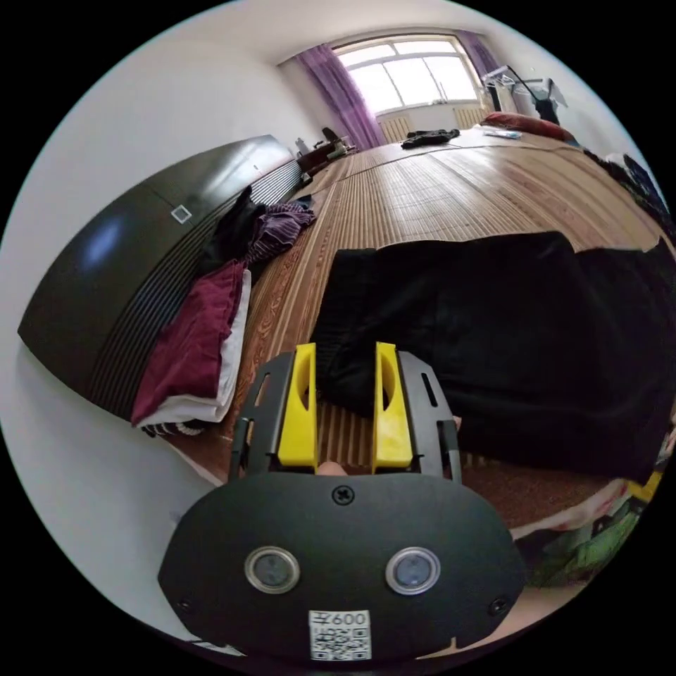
Give me the range from the camera to the spot at pixel (228,353).
about 45.1 cm
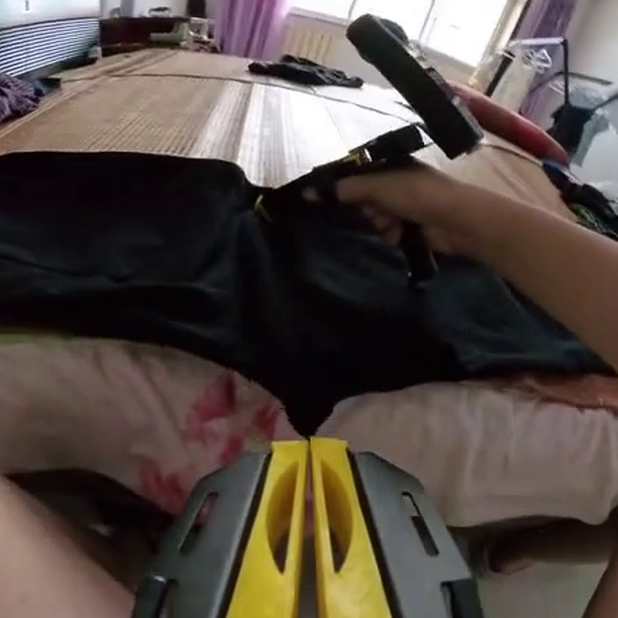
Give me the range from the camera to the spot at pixel (128,427).
about 42.6 cm
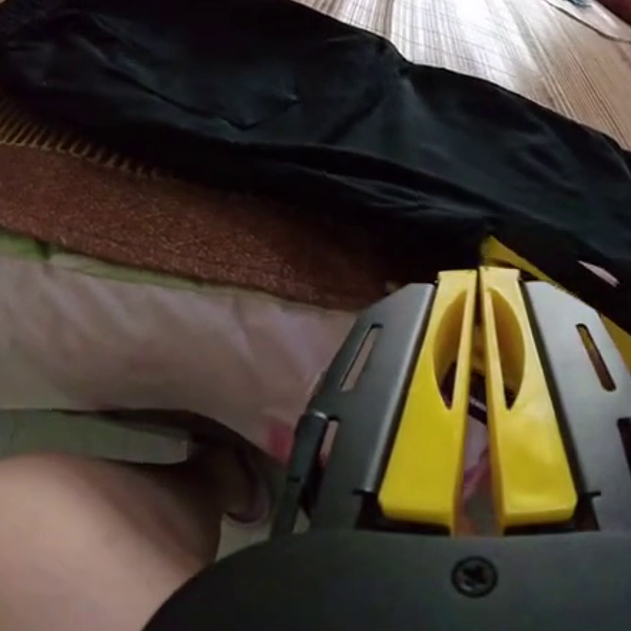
Give me the range from the camera to the spot at pixel (163,90).
about 42.6 cm
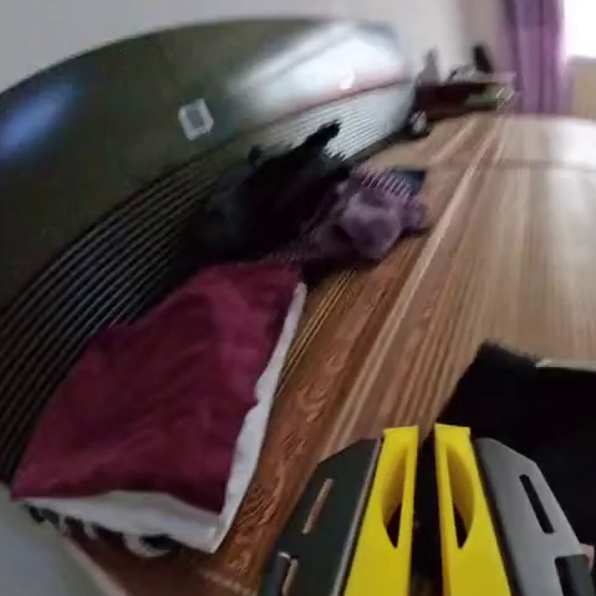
Give me the range from the camera to the spot at pixel (403,146).
about 217.1 cm
